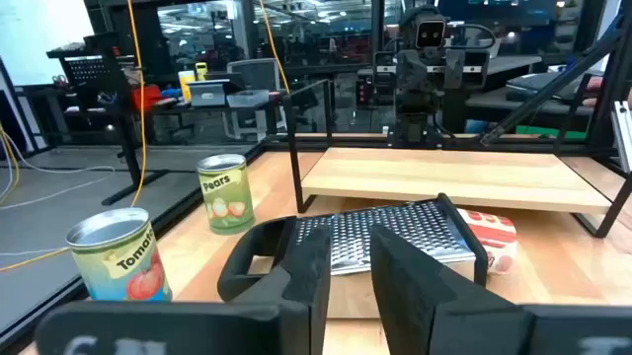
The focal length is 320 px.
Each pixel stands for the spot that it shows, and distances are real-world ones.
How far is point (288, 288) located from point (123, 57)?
269.9 centimetres

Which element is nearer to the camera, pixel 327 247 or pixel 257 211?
pixel 327 247

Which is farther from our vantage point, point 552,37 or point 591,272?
point 552,37

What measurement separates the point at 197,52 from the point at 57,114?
2.183 m

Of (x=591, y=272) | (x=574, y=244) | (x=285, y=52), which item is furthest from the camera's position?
(x=285, y=52)

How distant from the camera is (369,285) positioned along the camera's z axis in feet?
0.962

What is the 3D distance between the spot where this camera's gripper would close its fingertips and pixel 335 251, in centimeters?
19.6

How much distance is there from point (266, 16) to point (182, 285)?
3.741m

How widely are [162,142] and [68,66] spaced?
1977mm

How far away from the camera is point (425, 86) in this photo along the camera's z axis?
1.817ft

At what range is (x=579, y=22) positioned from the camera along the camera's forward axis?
2897 millimetres

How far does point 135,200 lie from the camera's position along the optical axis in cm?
261.8

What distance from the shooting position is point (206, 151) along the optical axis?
3.788m

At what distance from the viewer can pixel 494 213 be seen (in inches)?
18.16

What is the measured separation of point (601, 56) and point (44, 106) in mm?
5571

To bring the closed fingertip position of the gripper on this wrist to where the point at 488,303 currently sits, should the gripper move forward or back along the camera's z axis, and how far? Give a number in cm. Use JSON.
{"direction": "back", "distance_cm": 5.3}

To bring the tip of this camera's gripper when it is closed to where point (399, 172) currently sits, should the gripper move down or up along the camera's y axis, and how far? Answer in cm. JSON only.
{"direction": "up", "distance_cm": 3.3}

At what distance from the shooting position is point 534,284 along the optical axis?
32.8 cm

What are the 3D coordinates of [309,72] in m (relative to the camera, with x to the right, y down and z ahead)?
(-0.109, -1.249, 3.680)

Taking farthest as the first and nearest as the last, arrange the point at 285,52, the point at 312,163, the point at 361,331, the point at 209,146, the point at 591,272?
the point at 209,146
the point at 285,52
the point at 312,163
the point at 591,272
the point at 361,331

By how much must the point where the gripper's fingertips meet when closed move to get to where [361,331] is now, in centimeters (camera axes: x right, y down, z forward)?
(2.9, 11.7, 17.8)

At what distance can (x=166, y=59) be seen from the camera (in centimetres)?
388.9

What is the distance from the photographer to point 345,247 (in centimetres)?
30.6

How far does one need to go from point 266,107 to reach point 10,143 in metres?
3.788

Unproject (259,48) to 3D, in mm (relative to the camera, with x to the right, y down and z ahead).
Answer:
(-705, -1558, 3758)

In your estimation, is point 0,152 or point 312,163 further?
point 0,152

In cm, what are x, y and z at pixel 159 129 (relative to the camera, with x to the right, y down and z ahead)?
(-205.5, -65.9, 410.0)
